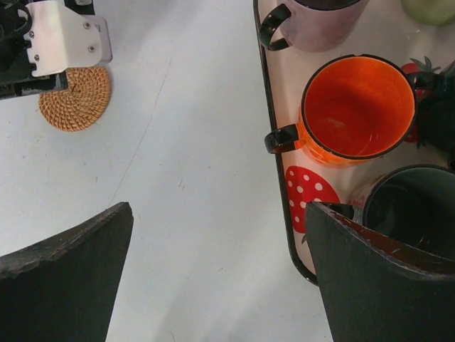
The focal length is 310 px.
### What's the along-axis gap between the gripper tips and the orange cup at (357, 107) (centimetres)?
About 17.0 cm along the axis.

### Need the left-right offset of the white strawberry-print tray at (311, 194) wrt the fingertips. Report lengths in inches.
Something like 3.9 in right.

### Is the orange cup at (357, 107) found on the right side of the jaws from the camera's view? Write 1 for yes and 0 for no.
1

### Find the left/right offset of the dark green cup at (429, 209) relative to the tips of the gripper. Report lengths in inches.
8.1 in right, approximately.

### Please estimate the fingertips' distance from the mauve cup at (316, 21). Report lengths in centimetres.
That's about 21.6 cm.

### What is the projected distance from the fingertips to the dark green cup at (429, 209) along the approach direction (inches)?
The dark green cup at (429, 209): 3.0 in.

